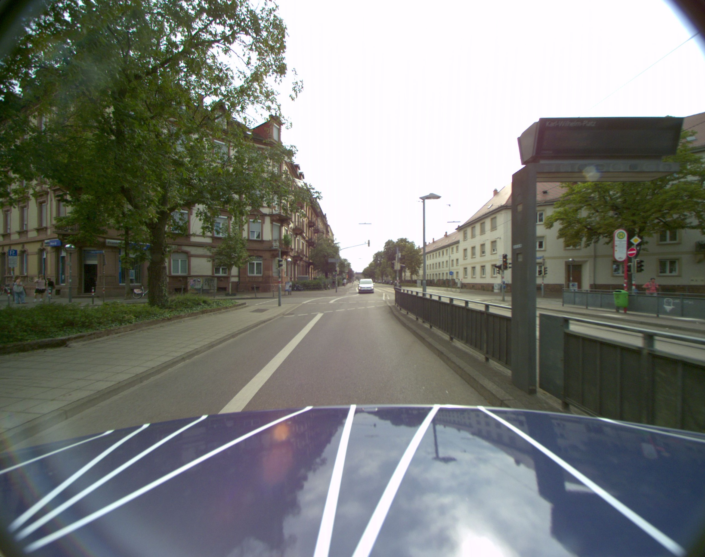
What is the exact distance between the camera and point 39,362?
15.4 ft

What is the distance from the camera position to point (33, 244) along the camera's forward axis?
20534mm

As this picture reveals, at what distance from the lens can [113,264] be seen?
1867 centimetres

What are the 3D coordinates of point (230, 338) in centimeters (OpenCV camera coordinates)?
(-352, 164, 709)

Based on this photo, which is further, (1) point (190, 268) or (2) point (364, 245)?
(2) point (364, 245)

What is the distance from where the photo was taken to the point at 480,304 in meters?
16.2

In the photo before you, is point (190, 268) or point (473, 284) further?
point (473, 284)

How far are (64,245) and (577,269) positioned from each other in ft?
153

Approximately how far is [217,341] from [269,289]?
65.7 feet

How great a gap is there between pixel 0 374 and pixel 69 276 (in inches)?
811

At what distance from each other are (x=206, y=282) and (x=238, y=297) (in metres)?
4.72

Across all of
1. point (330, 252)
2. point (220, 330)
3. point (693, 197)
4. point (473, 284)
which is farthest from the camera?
point (330, 252)

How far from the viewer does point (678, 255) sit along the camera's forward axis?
23.0 m

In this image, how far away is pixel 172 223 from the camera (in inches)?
373

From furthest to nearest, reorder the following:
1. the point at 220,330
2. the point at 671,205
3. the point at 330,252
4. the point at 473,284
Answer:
the point at 330,252 → the point at 473,284 → the point at 671,205 → the point at 220,330

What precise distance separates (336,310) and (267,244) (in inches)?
631

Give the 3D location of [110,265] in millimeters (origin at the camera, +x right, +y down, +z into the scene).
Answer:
(-18207, -1175, 18477)

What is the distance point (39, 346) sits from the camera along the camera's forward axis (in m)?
4.99

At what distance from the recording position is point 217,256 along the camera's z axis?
66.8ft

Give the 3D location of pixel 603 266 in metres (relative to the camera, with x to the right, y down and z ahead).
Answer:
(26.13, -1.53, 25.87)

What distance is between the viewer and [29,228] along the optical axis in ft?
68.1

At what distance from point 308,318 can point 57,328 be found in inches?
284

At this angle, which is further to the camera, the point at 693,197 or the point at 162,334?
the point at 693,197
